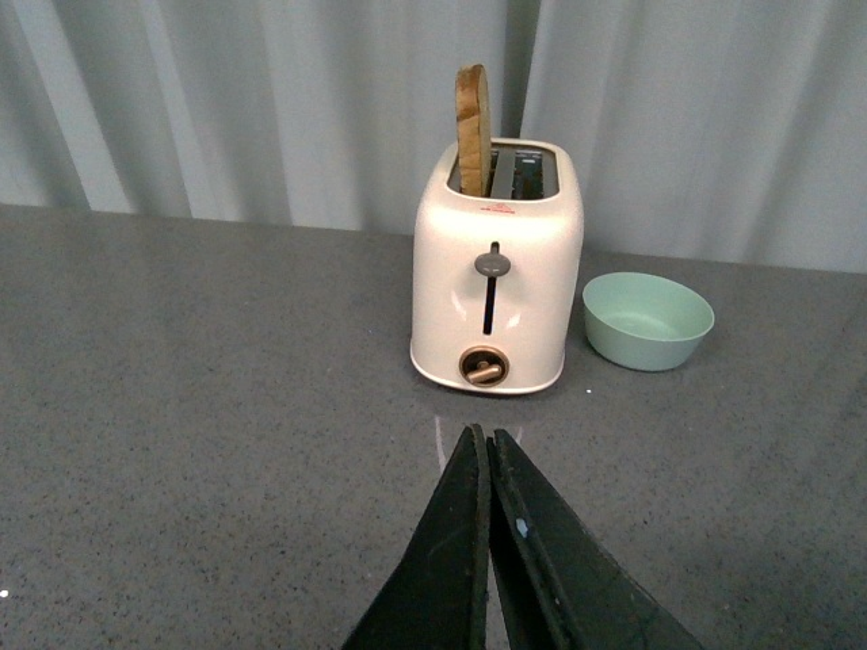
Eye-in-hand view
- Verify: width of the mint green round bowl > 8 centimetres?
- yes
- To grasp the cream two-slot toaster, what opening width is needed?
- 12.0 centimetres
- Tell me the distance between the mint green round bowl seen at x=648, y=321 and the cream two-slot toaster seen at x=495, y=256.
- 26.8 centimetres
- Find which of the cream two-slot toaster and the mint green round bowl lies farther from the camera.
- the mint green round bowl
